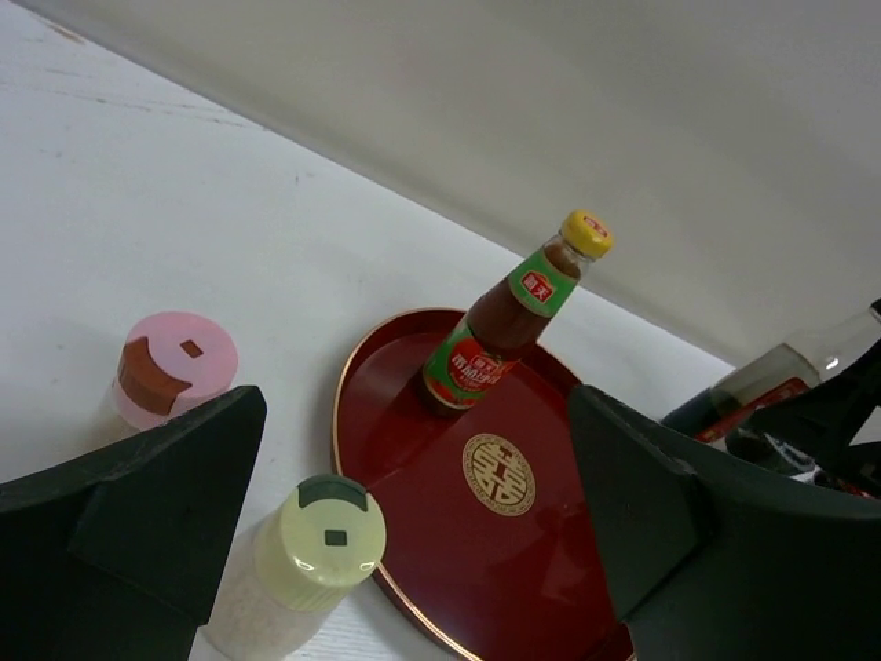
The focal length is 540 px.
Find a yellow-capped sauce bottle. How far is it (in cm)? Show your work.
Pixel: (503, 324)
Endpoints: (490, 290), (537, 337)
Span in the image = sqrt((537 - 490)^2 + (337 - 290)^2) = 66 px
Actual span: about 4.5 cm
Depth = focal length * actual span / span in the image = 540 * 4.5 / 66 = 36.8 cm
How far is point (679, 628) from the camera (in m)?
0.083
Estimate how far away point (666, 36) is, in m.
0.519
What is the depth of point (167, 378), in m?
0.221
